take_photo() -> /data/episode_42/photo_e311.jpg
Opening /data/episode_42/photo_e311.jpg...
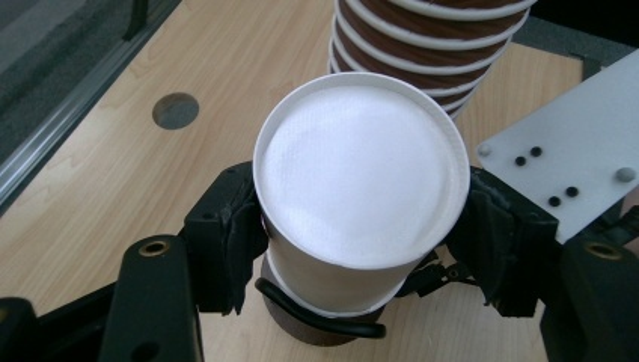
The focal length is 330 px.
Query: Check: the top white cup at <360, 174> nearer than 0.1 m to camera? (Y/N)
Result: Y
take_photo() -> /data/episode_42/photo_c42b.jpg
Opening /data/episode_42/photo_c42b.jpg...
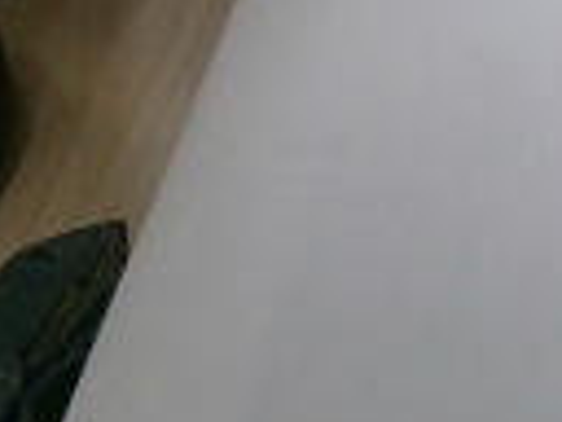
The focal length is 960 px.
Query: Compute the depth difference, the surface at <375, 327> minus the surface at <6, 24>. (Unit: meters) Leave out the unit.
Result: -0.19
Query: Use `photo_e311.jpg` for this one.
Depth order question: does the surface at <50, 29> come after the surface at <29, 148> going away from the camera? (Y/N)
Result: Y
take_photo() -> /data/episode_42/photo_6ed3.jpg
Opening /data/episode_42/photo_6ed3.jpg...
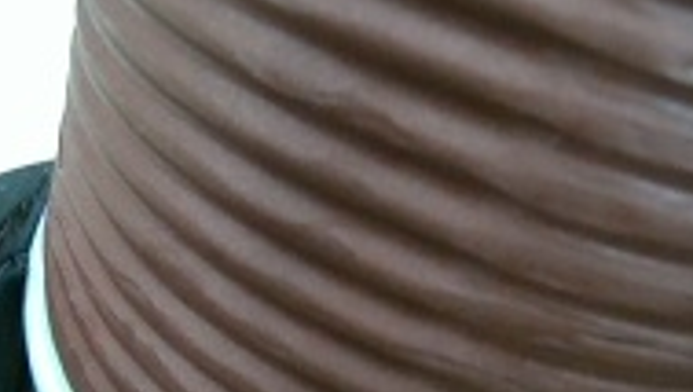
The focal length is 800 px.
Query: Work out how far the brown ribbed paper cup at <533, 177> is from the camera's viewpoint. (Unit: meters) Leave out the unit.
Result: 0.05
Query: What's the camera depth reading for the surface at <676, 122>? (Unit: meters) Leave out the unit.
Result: 0.05
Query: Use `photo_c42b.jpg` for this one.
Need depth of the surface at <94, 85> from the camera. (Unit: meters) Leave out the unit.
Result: 0.25
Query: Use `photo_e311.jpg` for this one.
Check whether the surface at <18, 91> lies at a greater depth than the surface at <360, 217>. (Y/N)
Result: Y
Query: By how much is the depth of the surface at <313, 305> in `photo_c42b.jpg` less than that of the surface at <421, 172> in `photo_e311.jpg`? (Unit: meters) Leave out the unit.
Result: 0.02
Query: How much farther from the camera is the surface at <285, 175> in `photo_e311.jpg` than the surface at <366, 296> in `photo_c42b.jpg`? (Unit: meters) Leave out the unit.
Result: 0.02
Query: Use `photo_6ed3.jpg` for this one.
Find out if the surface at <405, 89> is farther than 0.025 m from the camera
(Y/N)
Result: Y
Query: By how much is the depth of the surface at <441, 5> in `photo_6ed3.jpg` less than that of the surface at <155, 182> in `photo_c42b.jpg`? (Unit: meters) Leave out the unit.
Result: 0.19
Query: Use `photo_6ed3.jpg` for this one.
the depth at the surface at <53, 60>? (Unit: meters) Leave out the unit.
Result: 0.15
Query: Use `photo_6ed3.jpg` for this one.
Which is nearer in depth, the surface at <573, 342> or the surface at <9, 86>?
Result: surface at <573, 342>
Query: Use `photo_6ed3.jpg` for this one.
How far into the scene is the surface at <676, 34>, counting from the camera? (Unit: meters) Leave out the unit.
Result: 0.04
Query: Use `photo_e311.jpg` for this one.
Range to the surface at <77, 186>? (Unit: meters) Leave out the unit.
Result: 0.31
